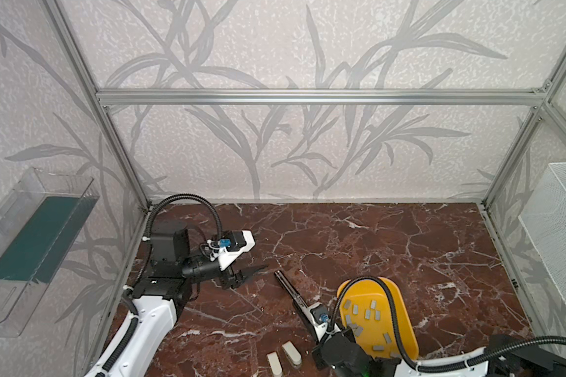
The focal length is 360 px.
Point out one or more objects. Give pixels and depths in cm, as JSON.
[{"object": "white mini stapler", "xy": [273, 358], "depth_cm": 86.6}]
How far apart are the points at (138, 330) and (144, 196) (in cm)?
82.1
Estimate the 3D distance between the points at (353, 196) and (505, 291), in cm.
55.3
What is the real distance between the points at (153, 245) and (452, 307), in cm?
78.5
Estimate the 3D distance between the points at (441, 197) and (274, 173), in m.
0.601
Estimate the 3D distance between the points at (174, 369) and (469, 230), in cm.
96.1
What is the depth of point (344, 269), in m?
1.065
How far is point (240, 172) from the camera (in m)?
1.184
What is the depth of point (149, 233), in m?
0.620
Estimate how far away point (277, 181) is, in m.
1.222
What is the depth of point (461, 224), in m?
1.189
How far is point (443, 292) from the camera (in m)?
1.024
